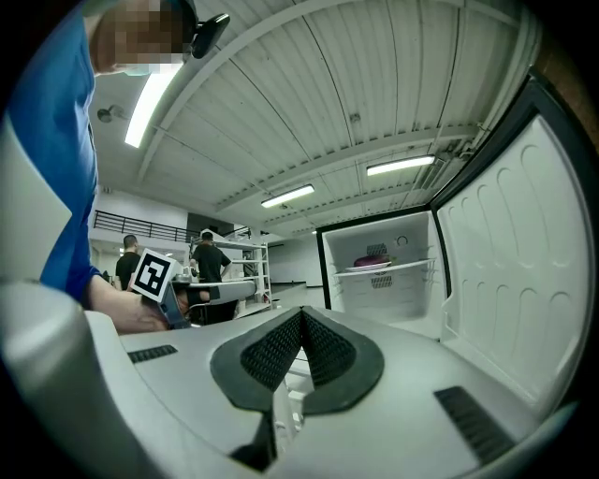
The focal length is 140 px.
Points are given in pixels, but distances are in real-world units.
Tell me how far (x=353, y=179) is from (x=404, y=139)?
1.388 m

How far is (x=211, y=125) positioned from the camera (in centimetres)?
133.3

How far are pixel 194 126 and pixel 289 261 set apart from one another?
5180 mm

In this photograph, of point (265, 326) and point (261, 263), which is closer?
point (265, 326)

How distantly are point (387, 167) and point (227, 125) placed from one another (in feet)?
8.136

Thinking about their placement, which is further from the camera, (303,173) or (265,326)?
(303,173)

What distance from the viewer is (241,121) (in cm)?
139.3

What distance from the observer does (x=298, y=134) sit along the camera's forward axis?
1.741 m

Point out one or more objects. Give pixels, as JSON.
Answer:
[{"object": "door", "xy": [510, 270]}]

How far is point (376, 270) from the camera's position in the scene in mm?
443

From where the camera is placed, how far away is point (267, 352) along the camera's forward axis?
6.8 centimetres

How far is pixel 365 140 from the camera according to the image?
1.892 m

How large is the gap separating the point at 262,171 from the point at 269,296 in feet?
10.952

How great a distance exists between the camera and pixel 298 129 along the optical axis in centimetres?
166.1

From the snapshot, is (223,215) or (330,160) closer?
(330,160)

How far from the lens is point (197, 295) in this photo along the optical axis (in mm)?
163

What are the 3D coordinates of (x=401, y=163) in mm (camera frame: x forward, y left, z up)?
(1876, -1631, 1202)

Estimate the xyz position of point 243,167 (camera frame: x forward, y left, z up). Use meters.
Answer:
(2.264, 1.026, 1.222)
